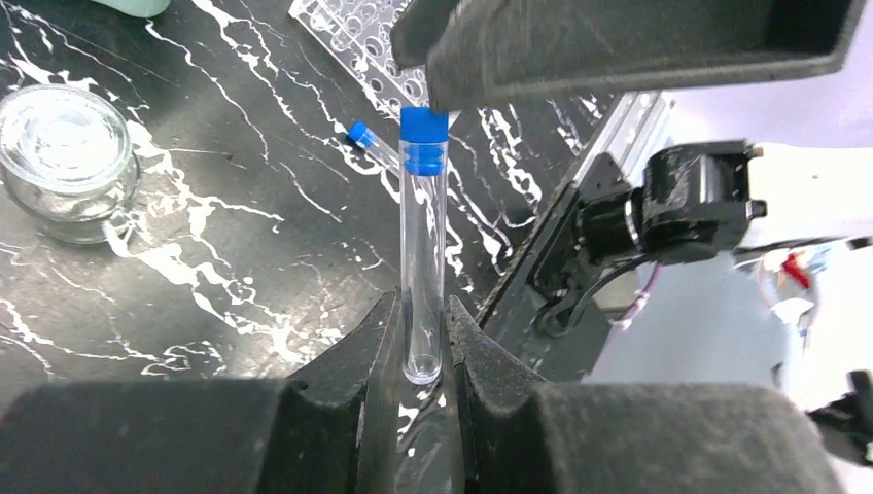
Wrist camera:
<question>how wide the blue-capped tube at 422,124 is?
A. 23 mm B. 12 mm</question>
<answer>B</answer>
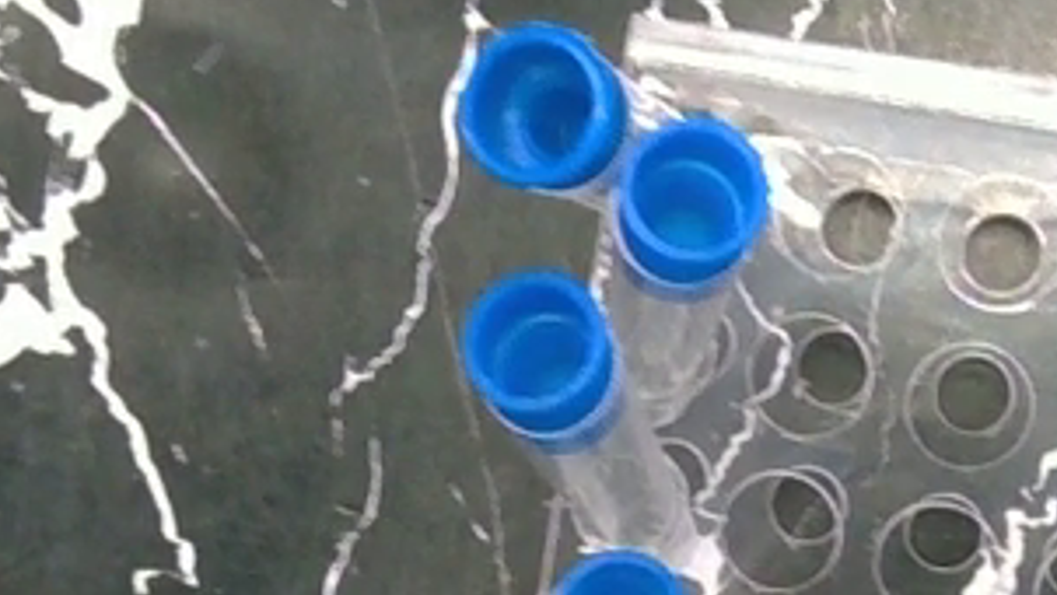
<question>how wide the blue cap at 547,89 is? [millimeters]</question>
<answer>14 mm</answer>
